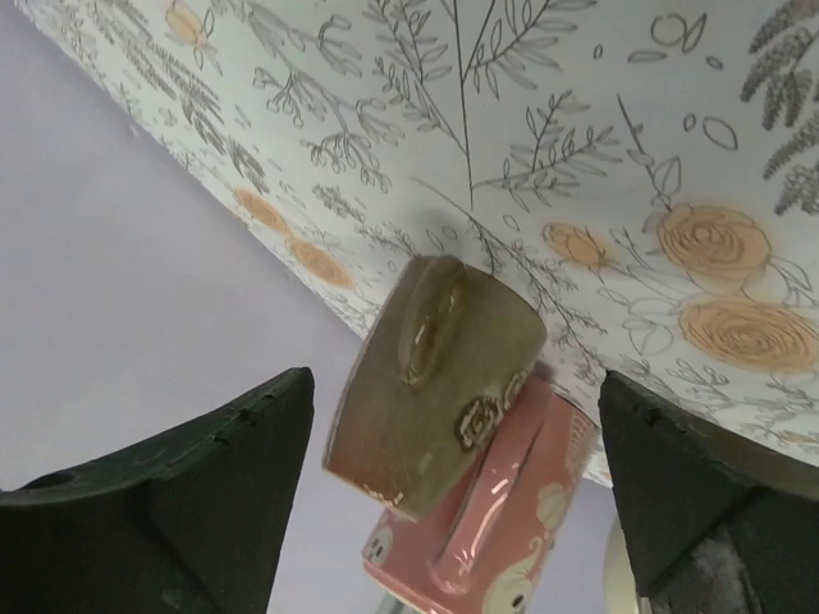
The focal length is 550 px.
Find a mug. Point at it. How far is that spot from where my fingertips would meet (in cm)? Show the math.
Where the fingertips would meet: pixel (453, 382), depth ≈ 14.9 cm
Mug: pixel (457, 335), depth ≈ 19.2 cm
Forward = object depth − fingertip depth = 19.2 − 14.9 = 4.3 cm
Right of the fingertips ≈ 0.1 cm
Down from the fingertips ≈ -1.1 cm
Total distance = √(forward² + right² + down²) = √(4.3² + 0.1² + (-1.1)²) = 4.4 cm
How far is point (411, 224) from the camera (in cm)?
20.0
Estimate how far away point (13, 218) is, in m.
0.220
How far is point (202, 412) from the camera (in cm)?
29.7
